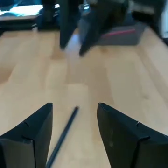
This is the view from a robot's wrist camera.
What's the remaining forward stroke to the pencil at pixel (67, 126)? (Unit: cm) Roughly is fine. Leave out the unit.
12
